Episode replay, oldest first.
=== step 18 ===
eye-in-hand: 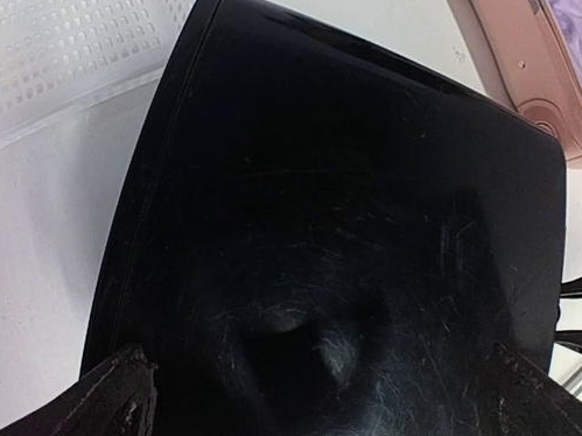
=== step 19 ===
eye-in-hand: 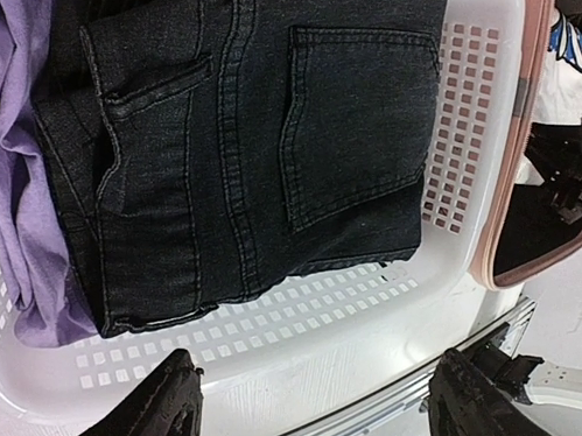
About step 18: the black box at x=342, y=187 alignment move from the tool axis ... 0.3 inches right; 1.0 inches up
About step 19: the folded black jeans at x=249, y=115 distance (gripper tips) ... 5.7 inches
